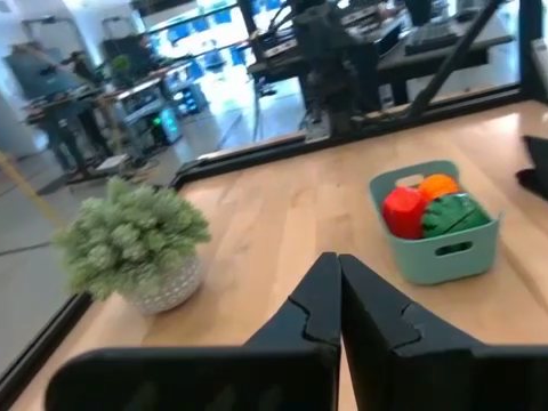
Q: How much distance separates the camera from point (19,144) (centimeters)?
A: 501
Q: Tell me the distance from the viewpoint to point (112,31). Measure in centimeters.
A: 454
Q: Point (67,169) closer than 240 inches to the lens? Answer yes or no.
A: yes
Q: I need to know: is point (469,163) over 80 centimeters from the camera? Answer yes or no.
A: no
